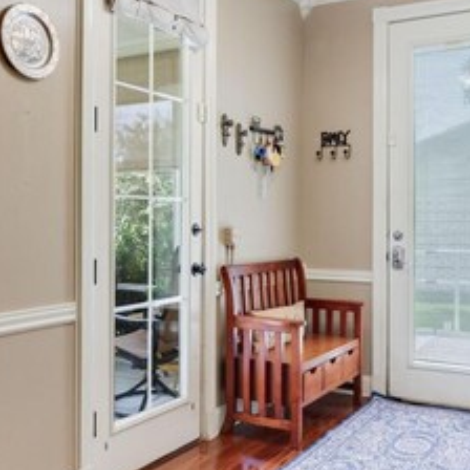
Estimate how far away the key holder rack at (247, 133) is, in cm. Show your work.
Endpoints: (219, 133), (285, 139)
Actual span ≈ 38.0 cm
Apparent span = √((285 − 219)² + (139 − 133)²) = 66 px
Focal length ≈ 660 px
Distance from the camera = focal length × actual span / apparent span = 660 × 38.0 / 66 = 380.0 cm
